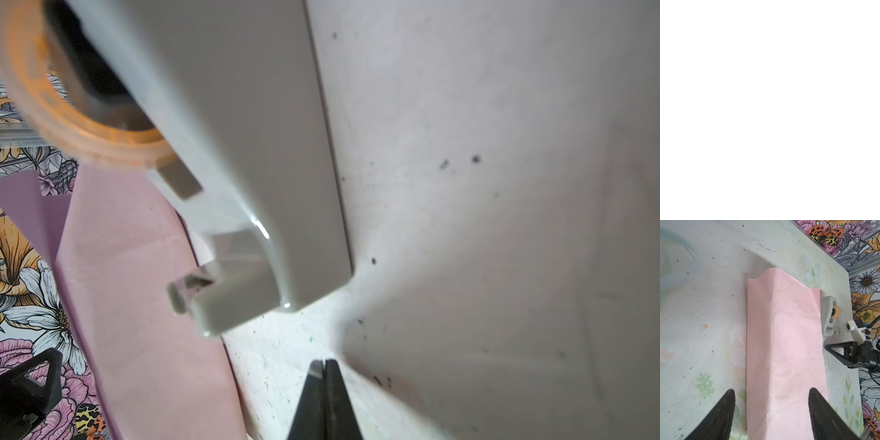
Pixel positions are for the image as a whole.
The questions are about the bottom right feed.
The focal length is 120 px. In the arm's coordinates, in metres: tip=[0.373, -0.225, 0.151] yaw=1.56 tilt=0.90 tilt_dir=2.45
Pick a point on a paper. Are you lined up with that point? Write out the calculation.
Paper: pixel (783, 343)
Where the gripper would land, going straight down: (717, 373)
Offset right in the image ~ 0.071 m
Offset up in the image ~ 0.043 m
Image right, in the arm's axes = (cos(yaw), sin(yaw)) = (cos(1.56), sin(1.56)) = (0.011, 1.000)
Image up, in the arm's axes = (-sin(yaw), cos(yaw)) = (-1.000, 0.011)
Move = offset right * image right + offset up * image up = 0.071 * (0.011, 1.000) + 0.043 * (-1.000, 0.011) = (-0.042, 0.071) m
Goal = tip + move = (0.373, -0.225) + (-0.042, 0.071) = (0.331, -0.154) m
Length of the move = sqrt((-0.042)**2 + 0.071**2) = 0.082 m
Lined up (within 0.02 m)? 0.082 >= 0.02, so no
